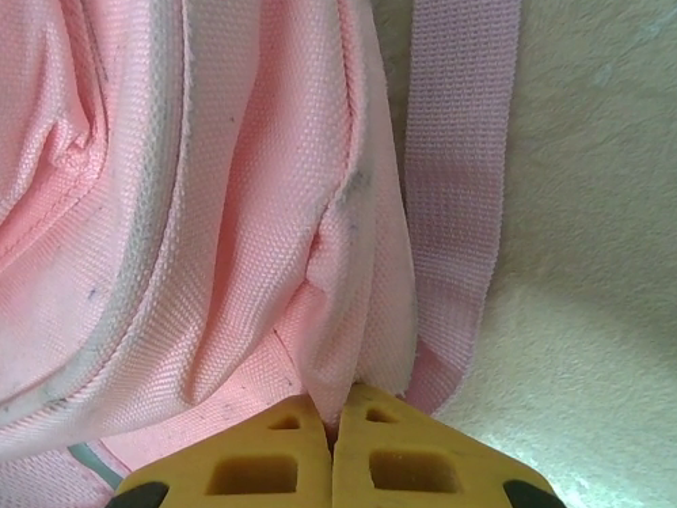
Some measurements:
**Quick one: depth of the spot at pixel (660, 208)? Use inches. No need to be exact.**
Looks like 4 inches.

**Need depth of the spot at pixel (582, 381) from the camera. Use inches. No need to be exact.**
I'd estimate 4 inches.

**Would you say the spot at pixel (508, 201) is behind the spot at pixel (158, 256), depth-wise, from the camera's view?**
yes

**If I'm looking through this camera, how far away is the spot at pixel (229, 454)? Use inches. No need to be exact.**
Close to 3 inches.

